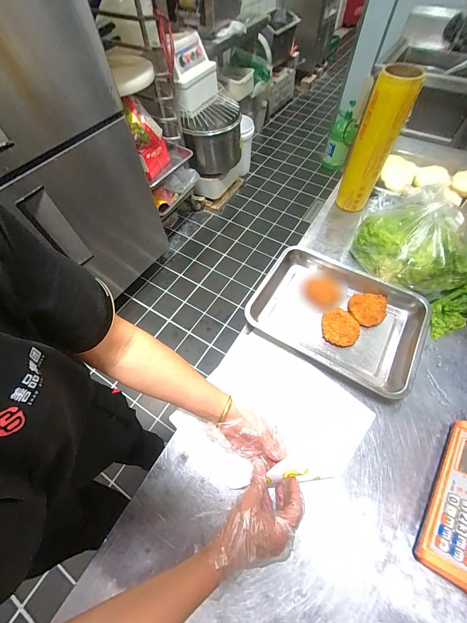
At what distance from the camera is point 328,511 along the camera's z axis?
0.420m

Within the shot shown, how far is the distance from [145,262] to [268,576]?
1.637m

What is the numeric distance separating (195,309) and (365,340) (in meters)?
1.104

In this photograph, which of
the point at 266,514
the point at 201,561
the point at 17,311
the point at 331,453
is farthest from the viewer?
the point at 331,453

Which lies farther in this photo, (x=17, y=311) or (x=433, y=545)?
(x=433, y=545)

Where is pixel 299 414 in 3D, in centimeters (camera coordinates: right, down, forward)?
(13.3, 20.8, 51.1)

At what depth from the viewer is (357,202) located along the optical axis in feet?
2.462

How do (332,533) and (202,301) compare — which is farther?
(202,301)

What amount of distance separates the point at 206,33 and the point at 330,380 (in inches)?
85.27

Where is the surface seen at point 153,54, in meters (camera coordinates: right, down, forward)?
(-0.387, -1.243, 1.231)

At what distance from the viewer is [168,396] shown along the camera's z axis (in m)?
0.396

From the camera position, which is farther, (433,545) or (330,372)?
(330,372)

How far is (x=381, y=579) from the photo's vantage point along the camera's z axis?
376 mm

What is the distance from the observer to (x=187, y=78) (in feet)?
4.558

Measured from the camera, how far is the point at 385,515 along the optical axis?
0.415 meters

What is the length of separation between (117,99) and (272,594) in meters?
1.570

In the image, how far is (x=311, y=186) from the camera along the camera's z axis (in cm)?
214.3

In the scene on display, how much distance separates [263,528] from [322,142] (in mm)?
2812

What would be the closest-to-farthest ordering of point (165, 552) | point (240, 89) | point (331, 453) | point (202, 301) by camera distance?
1. point (165, 552)
2. point (331, 453)
3. point (202, 301)
4. point (240, 89)

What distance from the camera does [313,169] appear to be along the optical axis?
226.9cm

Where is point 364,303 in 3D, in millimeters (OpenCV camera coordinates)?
(302, -18, 586)

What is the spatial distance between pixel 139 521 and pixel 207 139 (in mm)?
1863

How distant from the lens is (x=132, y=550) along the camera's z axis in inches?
15.53
